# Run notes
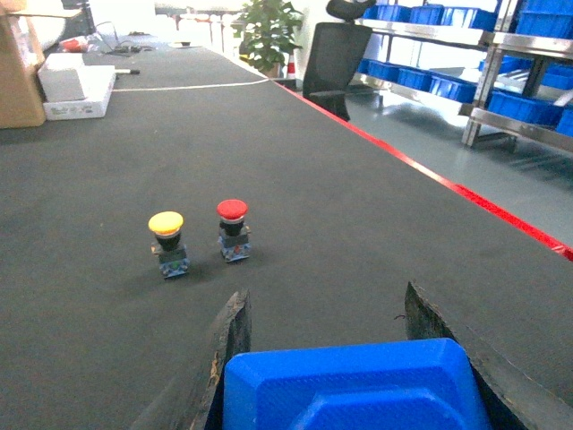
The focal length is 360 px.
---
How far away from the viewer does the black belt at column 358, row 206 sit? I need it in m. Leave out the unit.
0.640

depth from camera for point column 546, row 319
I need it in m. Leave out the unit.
0.425

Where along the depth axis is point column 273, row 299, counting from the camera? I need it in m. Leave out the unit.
0.434

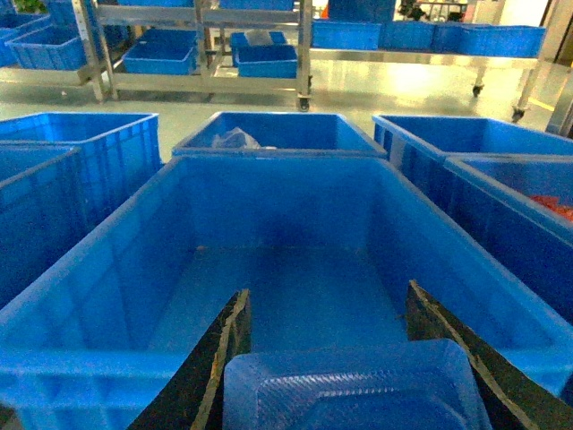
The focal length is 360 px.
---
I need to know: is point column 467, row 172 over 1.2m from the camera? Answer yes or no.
no

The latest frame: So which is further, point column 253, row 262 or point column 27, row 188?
point column 253, row 262

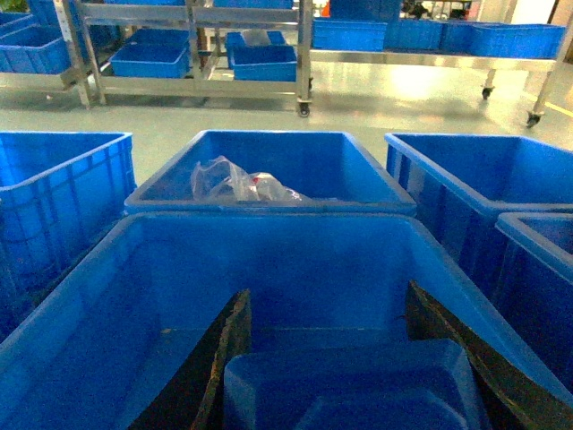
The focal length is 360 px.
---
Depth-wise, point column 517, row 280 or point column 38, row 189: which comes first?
point column 517, row 280

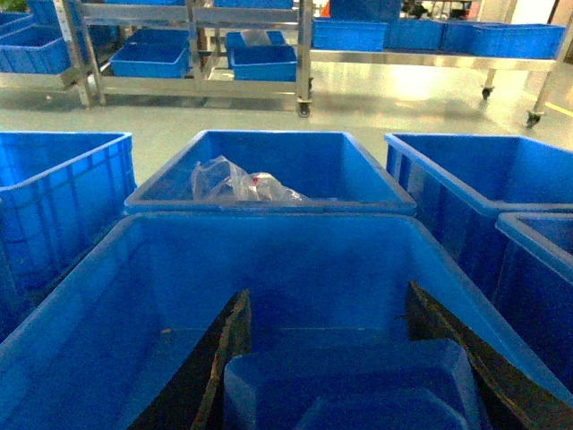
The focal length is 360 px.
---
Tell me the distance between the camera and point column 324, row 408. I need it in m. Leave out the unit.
0.063

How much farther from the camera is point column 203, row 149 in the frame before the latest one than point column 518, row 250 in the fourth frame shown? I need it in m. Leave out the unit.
0.393

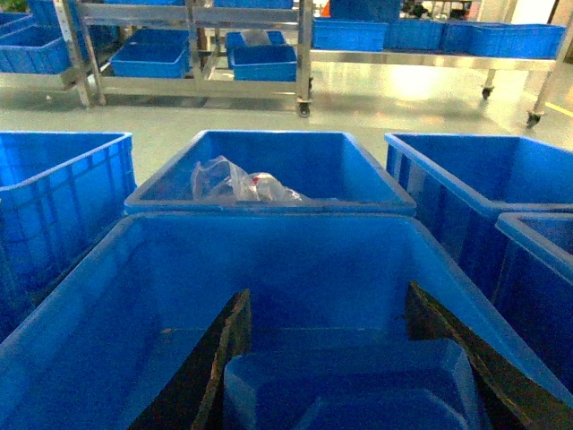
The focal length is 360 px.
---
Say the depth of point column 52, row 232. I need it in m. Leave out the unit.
0.542

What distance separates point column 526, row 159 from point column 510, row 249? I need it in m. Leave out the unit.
0.570

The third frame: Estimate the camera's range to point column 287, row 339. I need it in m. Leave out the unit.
0.437

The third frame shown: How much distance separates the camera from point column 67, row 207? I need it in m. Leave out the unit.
0.578

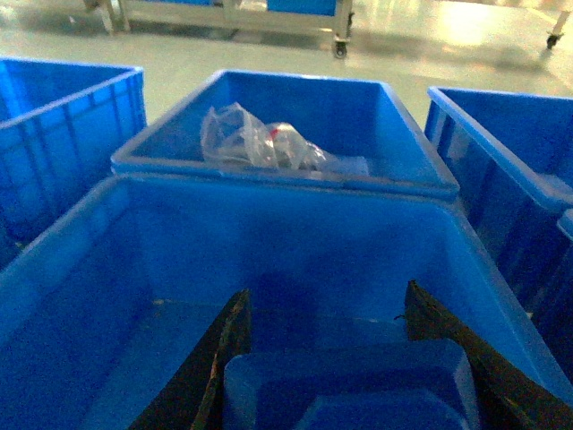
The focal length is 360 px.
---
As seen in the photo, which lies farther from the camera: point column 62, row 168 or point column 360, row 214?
point column 62, row 168

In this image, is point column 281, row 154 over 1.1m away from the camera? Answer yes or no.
no

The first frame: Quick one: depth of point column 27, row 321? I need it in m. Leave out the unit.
0.394

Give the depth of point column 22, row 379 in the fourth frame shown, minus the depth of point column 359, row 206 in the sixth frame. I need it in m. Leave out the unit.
-0.119

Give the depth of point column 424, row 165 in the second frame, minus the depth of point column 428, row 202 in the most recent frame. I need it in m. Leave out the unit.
0.327

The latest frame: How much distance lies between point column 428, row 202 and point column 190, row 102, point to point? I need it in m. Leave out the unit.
0.394

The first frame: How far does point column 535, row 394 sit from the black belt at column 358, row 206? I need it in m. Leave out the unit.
0.585

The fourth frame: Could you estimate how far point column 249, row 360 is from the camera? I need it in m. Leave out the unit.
0.075

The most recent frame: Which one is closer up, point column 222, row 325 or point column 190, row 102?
point column 222, row 325

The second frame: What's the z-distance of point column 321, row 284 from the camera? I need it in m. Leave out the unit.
0.518

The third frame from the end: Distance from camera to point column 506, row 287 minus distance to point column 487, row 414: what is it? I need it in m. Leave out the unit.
0.335

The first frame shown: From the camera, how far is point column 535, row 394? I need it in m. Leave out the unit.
0.063

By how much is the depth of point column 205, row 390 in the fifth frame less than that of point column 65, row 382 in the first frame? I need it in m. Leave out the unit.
0.273

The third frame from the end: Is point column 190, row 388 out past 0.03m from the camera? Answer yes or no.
yes

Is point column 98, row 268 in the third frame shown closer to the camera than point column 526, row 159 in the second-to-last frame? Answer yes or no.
yes

